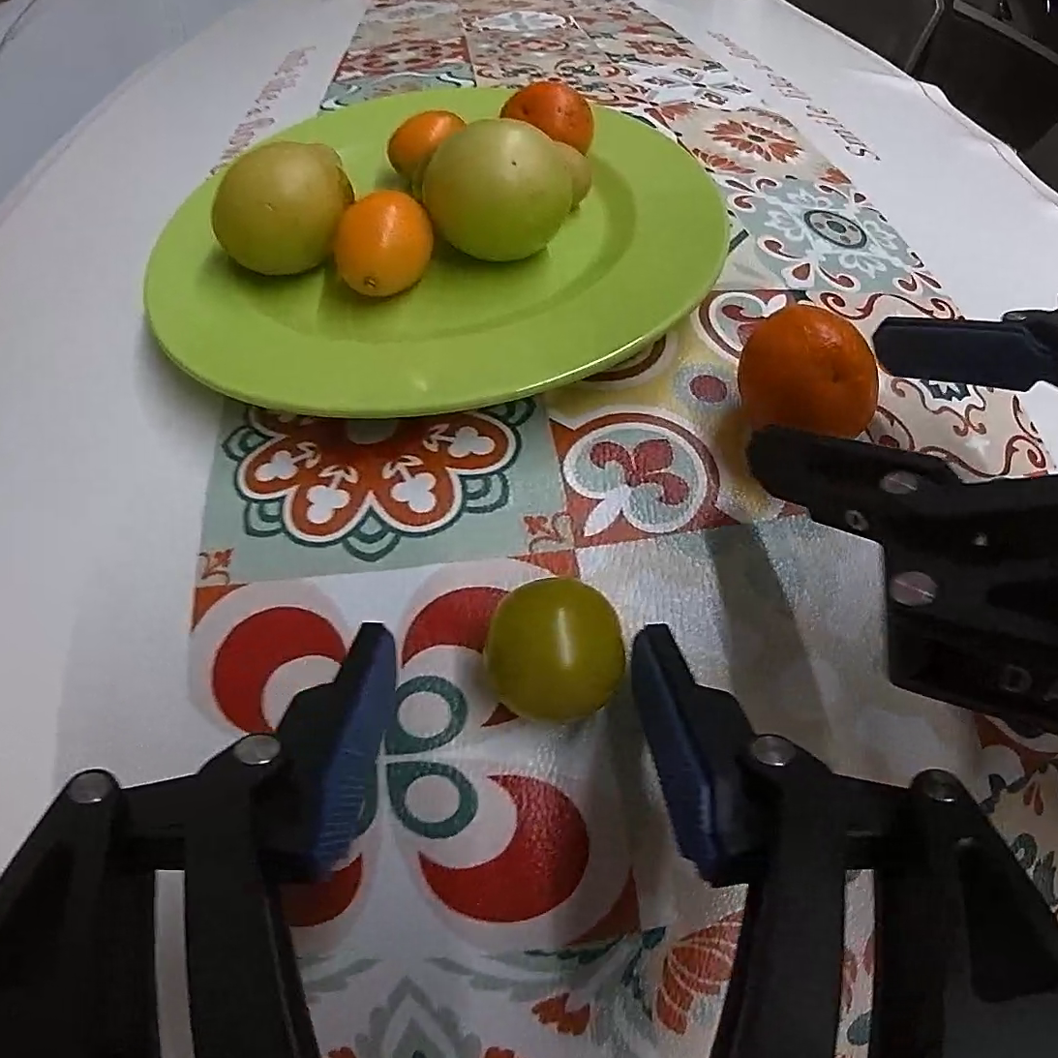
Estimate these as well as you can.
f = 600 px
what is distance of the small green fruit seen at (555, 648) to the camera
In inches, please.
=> About 4.3 inches.
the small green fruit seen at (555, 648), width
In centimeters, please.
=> About 2.8 centimeters.
